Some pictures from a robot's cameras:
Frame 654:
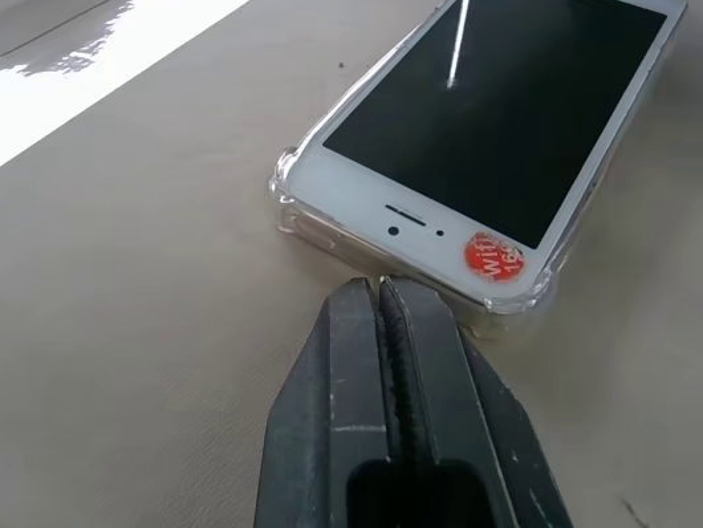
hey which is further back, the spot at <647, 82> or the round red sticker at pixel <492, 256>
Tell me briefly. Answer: the spot at <647, 82>
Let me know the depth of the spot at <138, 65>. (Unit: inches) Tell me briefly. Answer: Looks like 5.5 inches.
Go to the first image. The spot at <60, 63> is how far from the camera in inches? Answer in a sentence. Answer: I'd say 5.4 inches.
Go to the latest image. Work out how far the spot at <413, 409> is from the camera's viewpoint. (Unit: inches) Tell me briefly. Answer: 2.4 inches from the camera.
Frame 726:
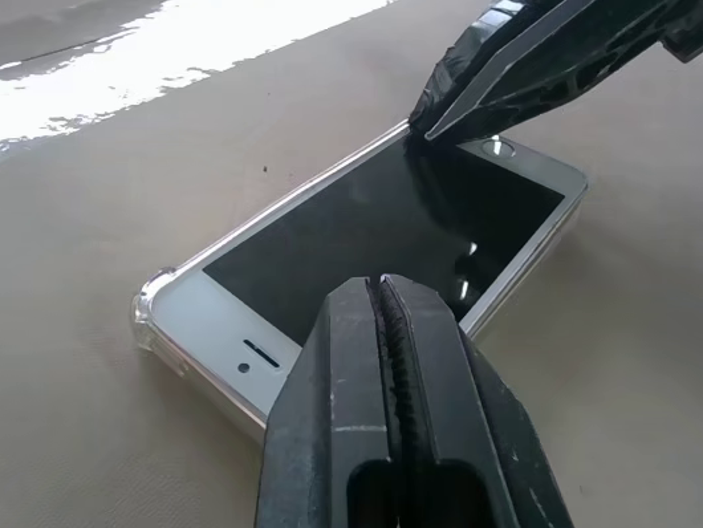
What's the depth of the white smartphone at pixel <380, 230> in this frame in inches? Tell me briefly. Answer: Approximately 5.4 inches.
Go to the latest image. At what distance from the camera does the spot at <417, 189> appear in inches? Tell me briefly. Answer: 5.9 inches, roughly.
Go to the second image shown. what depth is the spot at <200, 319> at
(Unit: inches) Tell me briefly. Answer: About 4.4 inches from the camera.
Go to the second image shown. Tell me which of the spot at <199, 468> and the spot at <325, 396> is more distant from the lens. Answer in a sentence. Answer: The spot at <199, 468> is more distant.
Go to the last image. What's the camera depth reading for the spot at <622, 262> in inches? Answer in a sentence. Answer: The depth is 6.4 inches.
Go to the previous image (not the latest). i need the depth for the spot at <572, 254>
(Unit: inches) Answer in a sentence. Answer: It's 5.0 inches away.
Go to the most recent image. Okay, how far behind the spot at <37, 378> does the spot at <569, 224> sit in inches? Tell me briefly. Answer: Close to 2.3 inches.
